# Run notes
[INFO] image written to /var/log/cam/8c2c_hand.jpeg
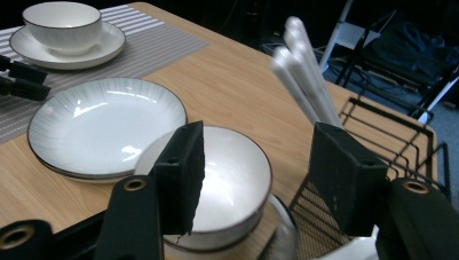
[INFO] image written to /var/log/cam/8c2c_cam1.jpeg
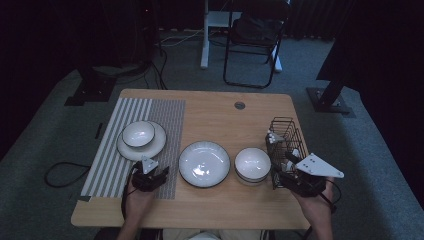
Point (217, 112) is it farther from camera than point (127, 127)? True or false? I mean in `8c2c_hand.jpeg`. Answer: True.
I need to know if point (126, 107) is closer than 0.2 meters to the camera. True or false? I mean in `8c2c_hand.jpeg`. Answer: False.
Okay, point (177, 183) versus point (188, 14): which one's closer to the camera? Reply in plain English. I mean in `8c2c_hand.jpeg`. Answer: Comparing point (177, 183) and point (188, 14), the smaller distance from the camera belongs to point (177, 183).
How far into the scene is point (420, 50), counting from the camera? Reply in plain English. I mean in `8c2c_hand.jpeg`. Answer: Point (420, 50) sits 1.112 meters from the camera.
